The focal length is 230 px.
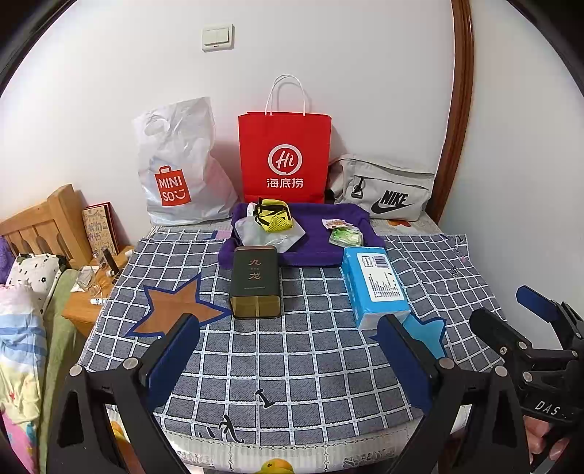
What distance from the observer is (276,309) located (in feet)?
1.160

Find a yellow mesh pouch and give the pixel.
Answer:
(274, 215)

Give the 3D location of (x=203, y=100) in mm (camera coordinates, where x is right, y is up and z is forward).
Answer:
(-182, 326, 373)

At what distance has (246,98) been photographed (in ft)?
1.679

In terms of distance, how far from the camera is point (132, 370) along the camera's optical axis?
60 millimetres

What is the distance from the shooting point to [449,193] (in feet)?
2.245

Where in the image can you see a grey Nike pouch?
(383, 190)

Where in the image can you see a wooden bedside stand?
(82, 310)

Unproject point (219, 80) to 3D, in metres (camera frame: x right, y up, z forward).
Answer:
(-0.191, 0.481, 0.463)

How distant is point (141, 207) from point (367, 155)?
81.3 cm

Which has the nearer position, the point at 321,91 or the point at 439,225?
the point at 321,91

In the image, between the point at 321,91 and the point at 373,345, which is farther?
the point at 321,91

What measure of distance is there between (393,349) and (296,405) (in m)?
0.234

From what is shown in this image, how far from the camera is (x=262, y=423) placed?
0.229 meters

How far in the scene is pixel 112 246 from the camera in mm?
688

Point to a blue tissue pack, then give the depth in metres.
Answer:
[376,288], 0.350 metres

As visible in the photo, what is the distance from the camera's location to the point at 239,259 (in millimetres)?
388

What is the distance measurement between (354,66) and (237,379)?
790 millimetres

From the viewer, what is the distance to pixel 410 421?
0.724 ft

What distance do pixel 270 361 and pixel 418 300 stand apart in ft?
1.027

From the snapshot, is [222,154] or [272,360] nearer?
[272,360]

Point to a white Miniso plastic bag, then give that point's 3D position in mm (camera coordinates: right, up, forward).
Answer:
(179, 171), at (-244, 183, 437)

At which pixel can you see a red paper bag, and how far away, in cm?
(285, 157), 52.7 cm
